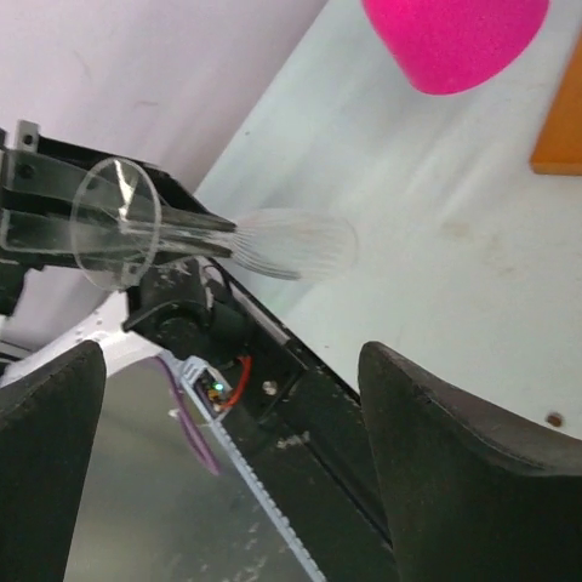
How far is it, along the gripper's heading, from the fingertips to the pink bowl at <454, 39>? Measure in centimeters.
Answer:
Approx. 18.3cm
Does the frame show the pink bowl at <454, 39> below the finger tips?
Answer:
No
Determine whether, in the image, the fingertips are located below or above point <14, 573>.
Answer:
Above
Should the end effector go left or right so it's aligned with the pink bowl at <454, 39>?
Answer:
Right
